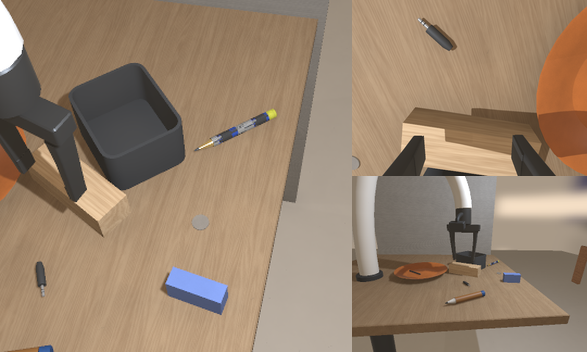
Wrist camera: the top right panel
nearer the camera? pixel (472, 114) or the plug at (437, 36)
plug at (437, 36)
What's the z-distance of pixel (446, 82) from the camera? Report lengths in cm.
21.0
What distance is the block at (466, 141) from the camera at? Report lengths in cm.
18.4
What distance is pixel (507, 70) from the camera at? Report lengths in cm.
20.5
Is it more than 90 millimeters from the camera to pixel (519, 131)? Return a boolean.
True
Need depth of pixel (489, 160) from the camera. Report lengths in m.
0.189
